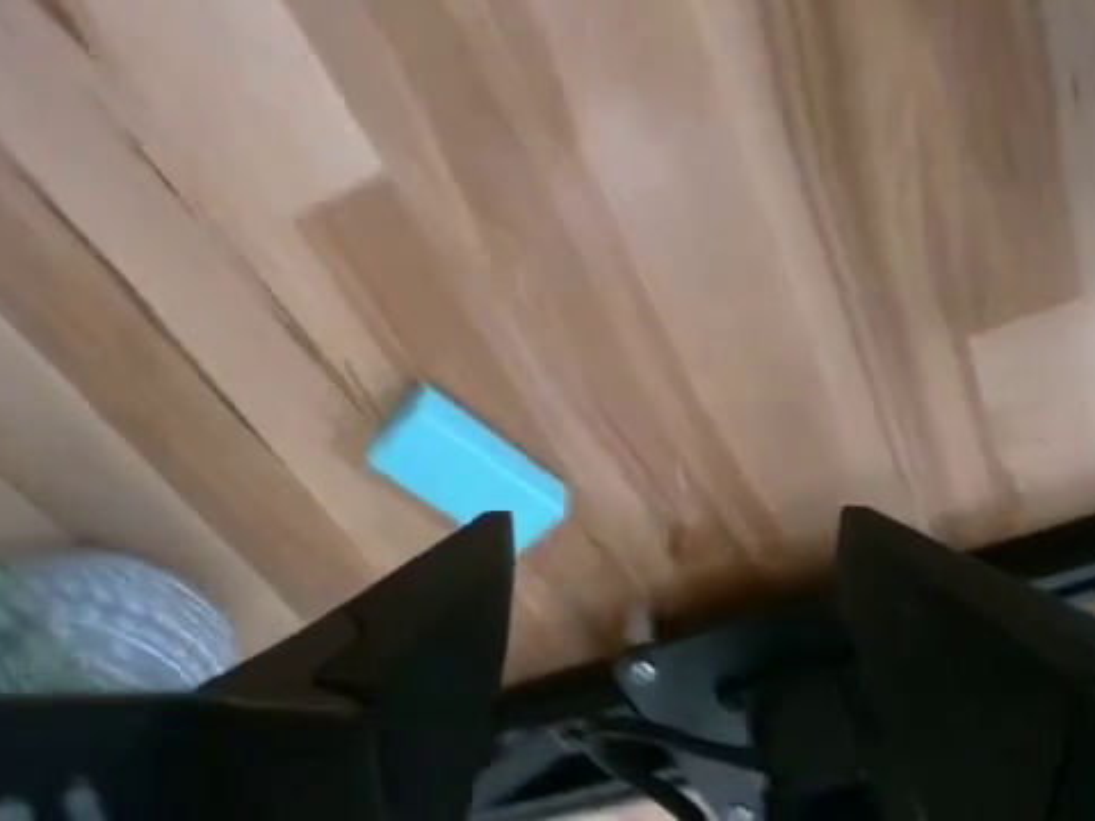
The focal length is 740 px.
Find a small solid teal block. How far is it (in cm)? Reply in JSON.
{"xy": [441, 454], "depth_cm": 23.5}
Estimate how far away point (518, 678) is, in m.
0.317
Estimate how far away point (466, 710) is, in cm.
8.2
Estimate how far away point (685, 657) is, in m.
0.274
